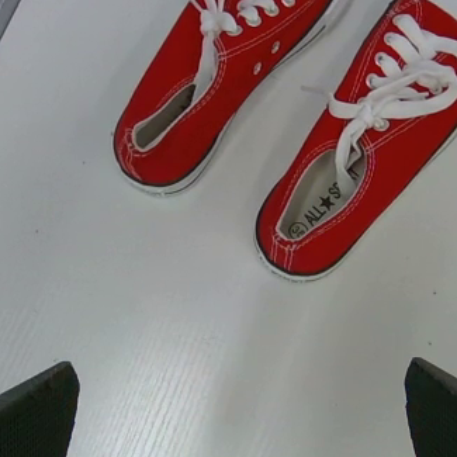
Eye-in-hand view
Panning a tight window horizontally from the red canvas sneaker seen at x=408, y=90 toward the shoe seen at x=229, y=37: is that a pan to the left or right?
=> Left
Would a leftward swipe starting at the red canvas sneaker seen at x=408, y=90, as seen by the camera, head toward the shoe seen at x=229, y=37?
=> Yes
